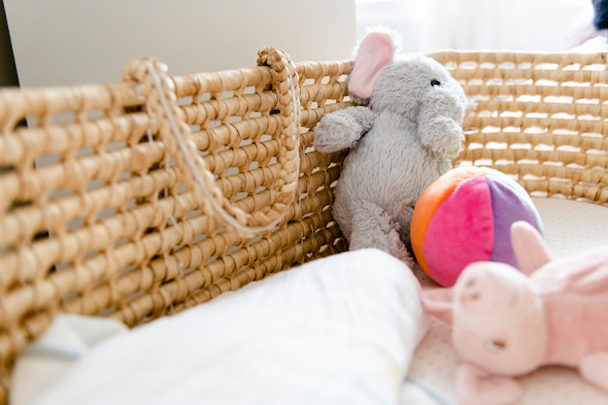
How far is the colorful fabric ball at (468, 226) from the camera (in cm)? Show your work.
Endpoints: (410, 226), (543, 226)
True size ≈ 15.5 cm
Size in the image = 543 - 410 = 133 px
Focal length ≈ 580 px
Distance = focal length * true size / size in the image = 580 * 15.5 / 133 = 67.6 cm
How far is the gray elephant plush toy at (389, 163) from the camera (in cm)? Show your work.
Endpoints: (430, 58), (350, 250)
True size ≈ 28.9 cm
Size in the image = sqrt((430 - 350)^2 + (250 - 58)^2) = 208 px
Distance = focal length * true size / size in the image = 580 * 28.9 / 208 = 80.6 cm
